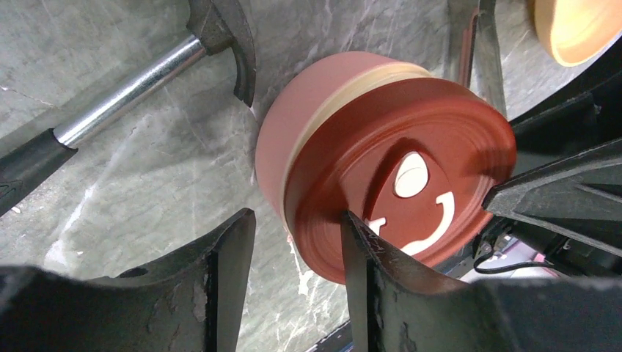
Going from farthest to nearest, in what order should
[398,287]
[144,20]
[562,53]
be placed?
[562,53]
[144,20]
[398,287]

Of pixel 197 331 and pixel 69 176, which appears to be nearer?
pixel 197 331

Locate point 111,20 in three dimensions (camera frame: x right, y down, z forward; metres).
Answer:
(-0.074, -0.058, 0.116)

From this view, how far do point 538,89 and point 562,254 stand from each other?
24.2cm

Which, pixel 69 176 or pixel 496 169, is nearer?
pixel 69 176

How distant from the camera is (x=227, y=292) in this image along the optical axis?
0.324ft

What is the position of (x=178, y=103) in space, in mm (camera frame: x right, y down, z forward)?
(-60, -34, 145)

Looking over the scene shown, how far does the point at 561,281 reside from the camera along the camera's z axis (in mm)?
34

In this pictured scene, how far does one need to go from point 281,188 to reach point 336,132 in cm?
4.0

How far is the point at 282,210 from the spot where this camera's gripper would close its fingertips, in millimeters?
9

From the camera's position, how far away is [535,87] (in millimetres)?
329

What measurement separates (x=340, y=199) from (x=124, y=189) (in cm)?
10.4

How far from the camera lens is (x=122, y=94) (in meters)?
0.121

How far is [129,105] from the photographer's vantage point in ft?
0.417

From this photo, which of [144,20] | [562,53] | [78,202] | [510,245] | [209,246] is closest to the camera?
[209,246]

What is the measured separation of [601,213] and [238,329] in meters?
0.169

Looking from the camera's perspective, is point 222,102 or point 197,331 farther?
point 222,102

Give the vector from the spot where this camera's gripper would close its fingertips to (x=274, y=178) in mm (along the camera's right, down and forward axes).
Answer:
(-11, -17, 6)

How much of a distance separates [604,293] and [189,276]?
0.233 feet

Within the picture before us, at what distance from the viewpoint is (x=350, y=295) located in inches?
4.47

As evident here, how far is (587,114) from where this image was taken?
16.2 centimetres

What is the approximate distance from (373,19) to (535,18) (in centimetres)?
15.6

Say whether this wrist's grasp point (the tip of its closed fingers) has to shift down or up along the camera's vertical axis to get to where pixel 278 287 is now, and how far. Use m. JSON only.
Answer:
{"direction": "down", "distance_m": 0.073}

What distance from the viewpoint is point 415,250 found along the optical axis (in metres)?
0.175

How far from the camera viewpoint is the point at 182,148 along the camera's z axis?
0.157 meters

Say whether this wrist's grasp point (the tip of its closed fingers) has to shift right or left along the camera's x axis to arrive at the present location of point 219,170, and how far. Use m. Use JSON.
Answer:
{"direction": "left", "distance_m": 0.044}

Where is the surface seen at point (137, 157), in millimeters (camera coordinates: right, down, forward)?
(-81, -10, 147)
